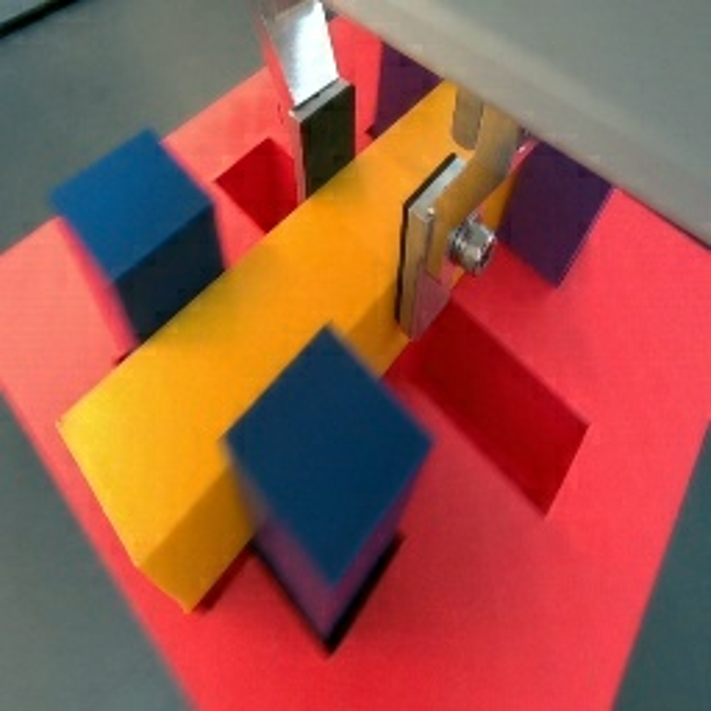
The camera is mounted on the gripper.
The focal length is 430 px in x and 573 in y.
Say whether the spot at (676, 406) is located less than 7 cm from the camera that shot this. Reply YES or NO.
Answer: NO
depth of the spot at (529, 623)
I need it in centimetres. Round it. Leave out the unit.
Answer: 12
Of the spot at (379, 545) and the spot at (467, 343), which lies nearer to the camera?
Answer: spot at (379, 545)
